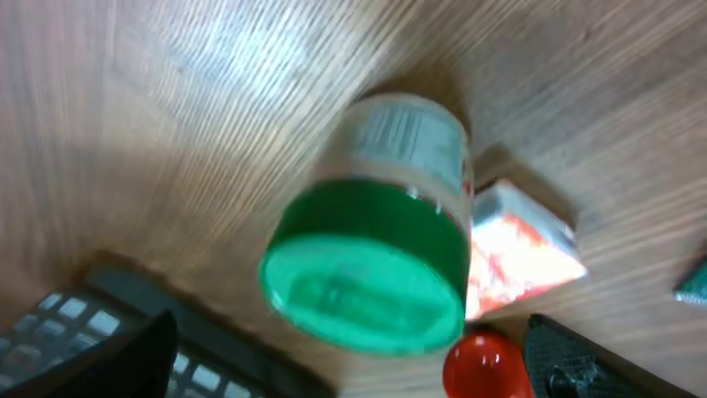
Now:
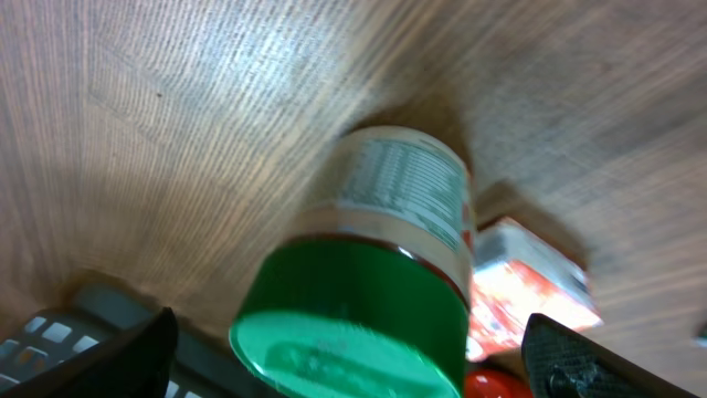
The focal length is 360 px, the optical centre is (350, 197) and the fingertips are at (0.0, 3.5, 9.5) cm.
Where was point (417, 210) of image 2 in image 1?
[423, 159]
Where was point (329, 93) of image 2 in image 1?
[340, 64]
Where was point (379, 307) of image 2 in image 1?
[393, 231]
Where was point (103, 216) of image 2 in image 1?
[118, 193]
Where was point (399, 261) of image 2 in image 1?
[409, 197]
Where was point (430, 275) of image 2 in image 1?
[436, 210]
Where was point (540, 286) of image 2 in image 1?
[532, 238]
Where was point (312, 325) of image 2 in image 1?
[334, 248]
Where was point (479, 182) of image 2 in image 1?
[477, 146]
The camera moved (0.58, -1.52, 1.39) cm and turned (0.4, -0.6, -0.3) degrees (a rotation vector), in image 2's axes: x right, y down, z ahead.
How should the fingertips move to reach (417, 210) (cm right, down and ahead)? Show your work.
In image 1: (423, 159)
Lens distortion: small
Without the rotation = (423, 159) rotated by (-0.4, 0.6, 0.3) degrees = (427, 162)
Parallax in y = 162 - 210 = -48 px
Pixels from centre = 162 - 197 = -35 px
Depth = (focal length · move down - pixels from centre · move ahead) / parallax = (360 · (-1.52) - (-35) · 1.39) / (-48) = (-547.2 - (-48.65)) / (-48) = -498.55 / (-48) = 10.4 cm
Right of the camera = (x - centre x) · depth / focal length = (417 - 350) · 10.4 / 360 = 1.9 cm
Down from the camera = (y - centre y) · depth / focal length = (210 - 197) · 10.4 / 360 = 0.4 cm
Offset = (right, down, depth) - fingertips = (1.9, 0.4, 10.4) - (0.0, 3.5, 9.5) = (1.9, -3.1, 0.9) cm
Between the fingers? no
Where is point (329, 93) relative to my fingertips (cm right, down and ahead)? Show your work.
In image 1: (340, 64)
Lens distortion: small
Without the rotation = (340, 64) rotated by (-0.4, 0.6, 0.3) degrees = (344, 67)
Parallax in y = 67 - 93 = -26 px
Pixels from centre = 67 - 197 = -130 px
Depth = (focal length · move down - pixels from centre · move ahead) / parallax = (360 · (-1.52) - (-130) · 1.39) / (-26) = (-547.2 - (-180.7)) / (-26) = -366.5 / (-26) = 14.1 cm
Right of the camera = (x - centre x) · depth / focal length = (329 - 350) · 14.1 / 360 = -0.8 cm
Down from the camera = (y - centre y) · depth / focal length = (93 - 197) · 14.1 / 360 = -4.1 cm
Offset = (right, down, depth) - fingertips = (-0.8, -4.1, 14.1) - (0.0, 3.5, 9.5) = (-0.8, -7.6, 4.6) cm
Between the fingers? no
